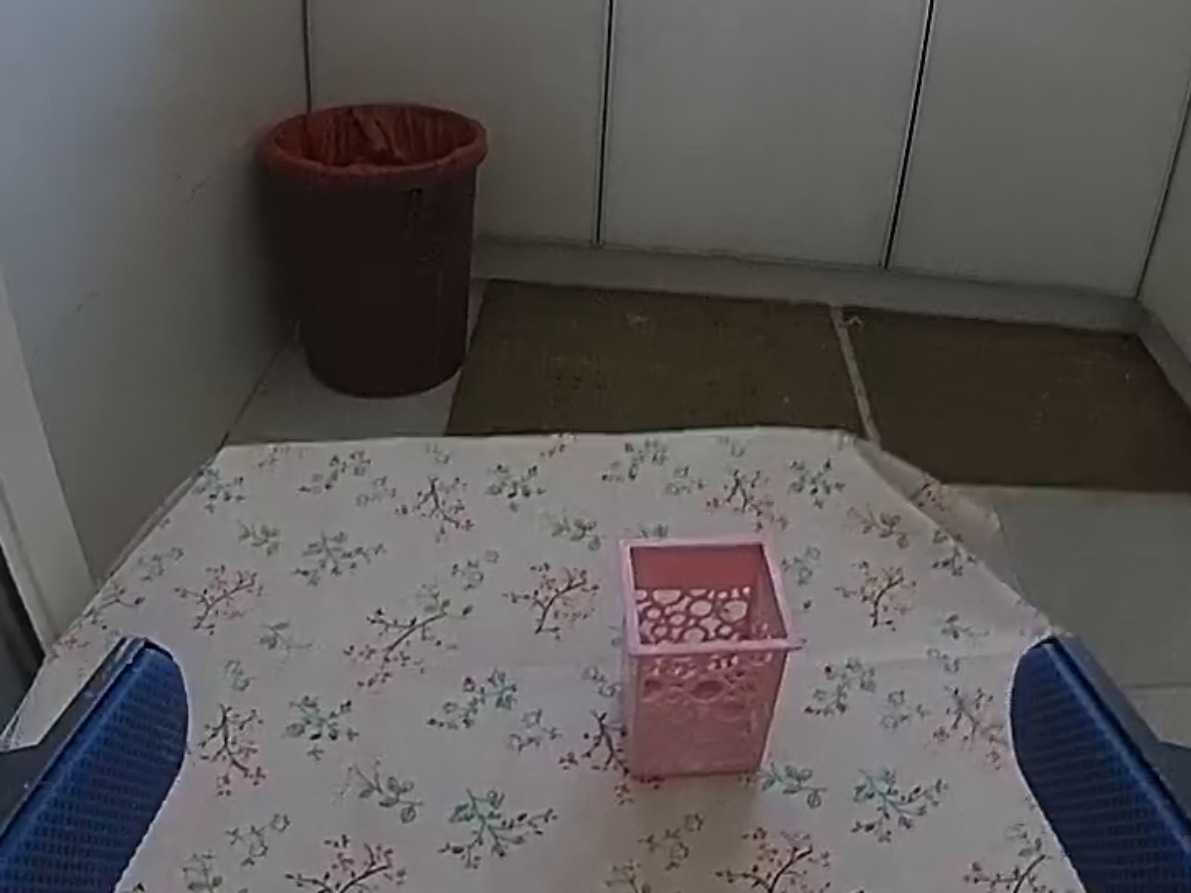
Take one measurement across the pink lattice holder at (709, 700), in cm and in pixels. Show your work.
True span ≈ 7.3 cm
Edges: (626, 659), (787, 656)
Span in the image = √((787 - 626)² + (659 - 656)²) = 161 px
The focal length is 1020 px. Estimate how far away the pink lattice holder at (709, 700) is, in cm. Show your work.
Depth = focal length · true span / span in the image = 1020 · 7.3 / 161 = 46.2 cm
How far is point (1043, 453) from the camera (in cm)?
118.6
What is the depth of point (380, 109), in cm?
125.0
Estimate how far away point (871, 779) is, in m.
0.489
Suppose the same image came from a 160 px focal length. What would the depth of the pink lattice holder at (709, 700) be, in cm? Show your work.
Depth = focal length · true span / span in the image = 160 · 7.3 / 161 = 7.3 cm
